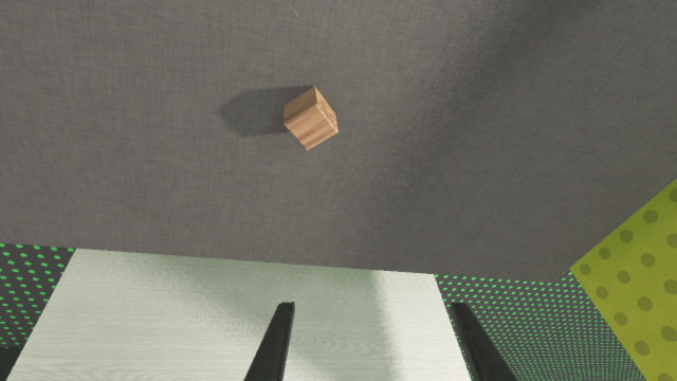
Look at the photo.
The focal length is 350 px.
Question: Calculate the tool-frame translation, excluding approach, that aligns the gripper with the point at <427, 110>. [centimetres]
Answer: Go 6.0 cm right and 3.6 cm up.

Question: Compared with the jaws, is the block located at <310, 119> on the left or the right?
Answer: It's left for the block located at <310, 119>.

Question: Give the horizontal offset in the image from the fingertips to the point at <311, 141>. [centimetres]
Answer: Looks like 3.9 cm left.

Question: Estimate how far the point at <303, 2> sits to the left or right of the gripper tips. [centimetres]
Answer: Around 4.1 cm left.

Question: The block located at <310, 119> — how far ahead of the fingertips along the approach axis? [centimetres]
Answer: The block located at <310, 119>: 15.0 cm.

